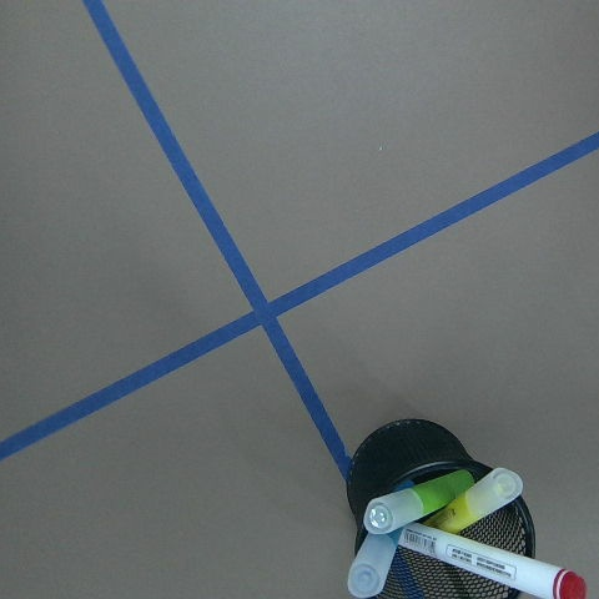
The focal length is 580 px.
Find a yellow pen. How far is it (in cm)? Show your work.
Pixel: (498, 487)
Edges: (465, 491), (484, 516)
Size in the image = √((484 - 465)² + (516 - 491)²) = 31 px
True size ≈ 1.5 cm
Depth = focal length × true size / size in the image = 580 × 1.5 / 31 = 28.1 cm
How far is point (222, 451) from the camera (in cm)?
35.9
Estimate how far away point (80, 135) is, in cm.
34.3
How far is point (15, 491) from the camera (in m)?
0.345
